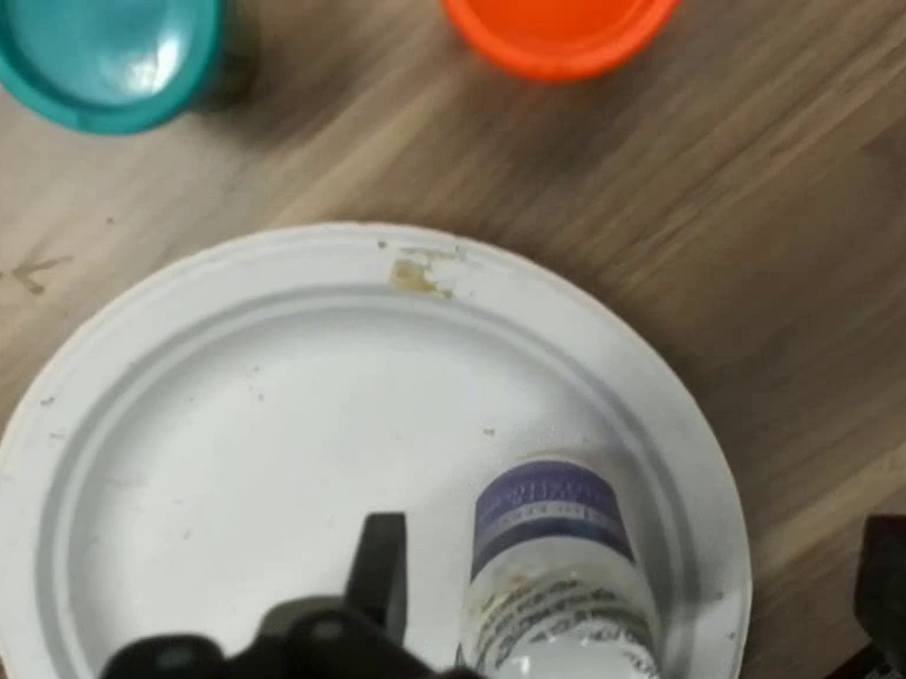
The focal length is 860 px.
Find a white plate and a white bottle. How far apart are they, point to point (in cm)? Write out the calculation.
White plate: at (249, 433), depth ≈ 24.7 cm
White bottle: at (558, 602), depth ≈ 17.7 cm
Offset in the image plane ≈ 8.9 cm
Depth offset = 24.7 - 17.7 = 7.0 cm
Total distance = sqrt(offset in the image plane^2 + depth offset^2) = sqrt(8.9^2 + 7.0^2) = 11.3 cm
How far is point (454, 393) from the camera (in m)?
0.241
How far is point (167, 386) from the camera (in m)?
0.235
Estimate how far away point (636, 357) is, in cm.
21.9
